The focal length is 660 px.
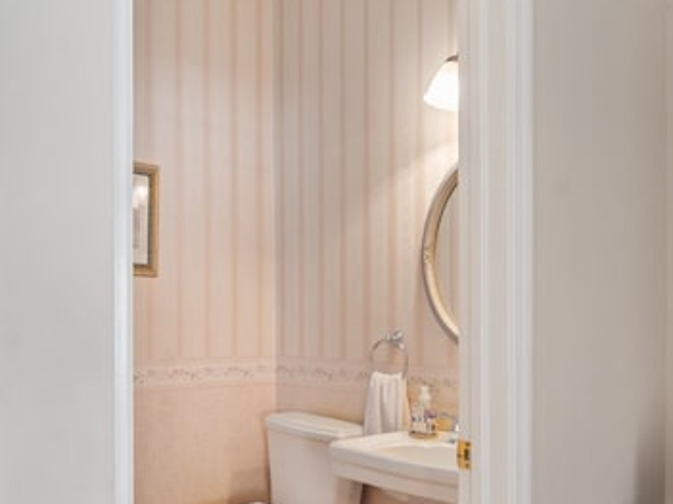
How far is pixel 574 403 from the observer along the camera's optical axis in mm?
1475

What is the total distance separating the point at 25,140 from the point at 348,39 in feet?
7.35

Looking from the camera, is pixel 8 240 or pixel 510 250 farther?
pixel 510 250

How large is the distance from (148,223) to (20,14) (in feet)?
6.69

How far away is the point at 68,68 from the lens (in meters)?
0.74

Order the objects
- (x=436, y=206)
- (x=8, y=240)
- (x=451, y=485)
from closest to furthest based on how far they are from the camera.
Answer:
(x=8, y=240), (x=451, y=485), (x=436, y=206)

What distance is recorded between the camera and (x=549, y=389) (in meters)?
1.40

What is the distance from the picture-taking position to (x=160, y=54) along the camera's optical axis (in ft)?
9.10

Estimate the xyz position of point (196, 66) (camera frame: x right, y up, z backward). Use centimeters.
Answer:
(-60, 79, -287)

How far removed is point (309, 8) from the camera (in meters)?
2.96

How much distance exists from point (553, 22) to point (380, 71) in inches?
47.6

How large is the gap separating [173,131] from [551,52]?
1742 mm

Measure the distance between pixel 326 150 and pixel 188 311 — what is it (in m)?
0.90

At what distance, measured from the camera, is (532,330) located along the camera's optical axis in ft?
4.44

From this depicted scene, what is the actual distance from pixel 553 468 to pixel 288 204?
6.09ft

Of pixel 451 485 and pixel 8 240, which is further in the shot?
pixel 451 485

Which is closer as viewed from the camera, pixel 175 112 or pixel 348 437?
pixel 348 437

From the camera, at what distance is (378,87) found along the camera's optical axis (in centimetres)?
264

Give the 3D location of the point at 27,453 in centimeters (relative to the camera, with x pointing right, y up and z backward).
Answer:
(-33, -21, -67)

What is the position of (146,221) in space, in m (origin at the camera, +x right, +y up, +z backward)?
(-0.78, 0.12, -2.69)

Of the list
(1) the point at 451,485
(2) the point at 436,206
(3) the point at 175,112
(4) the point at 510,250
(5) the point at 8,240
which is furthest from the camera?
(3) the point at 175,112

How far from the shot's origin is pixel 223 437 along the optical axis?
279cm

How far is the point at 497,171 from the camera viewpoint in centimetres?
137
